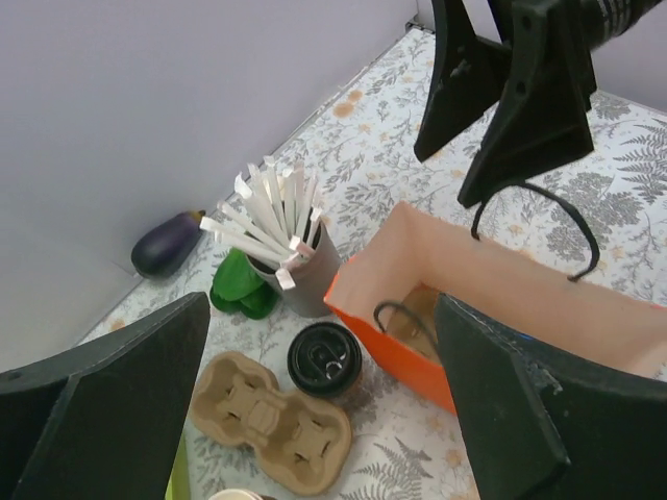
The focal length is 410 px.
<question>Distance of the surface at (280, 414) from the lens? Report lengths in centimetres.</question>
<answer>about 49.7 cm</answer>
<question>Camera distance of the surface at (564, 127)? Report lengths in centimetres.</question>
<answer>about 23.5 cm</answer>
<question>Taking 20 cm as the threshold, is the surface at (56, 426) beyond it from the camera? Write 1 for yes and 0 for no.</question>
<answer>0</answer>
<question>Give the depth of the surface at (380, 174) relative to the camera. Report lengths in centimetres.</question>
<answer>about 70.1 cm</answer>
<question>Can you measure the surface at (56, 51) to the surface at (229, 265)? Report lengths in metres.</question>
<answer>about 0.338 m</answer>
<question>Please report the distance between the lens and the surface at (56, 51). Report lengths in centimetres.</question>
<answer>about 48.0 cm</answer>
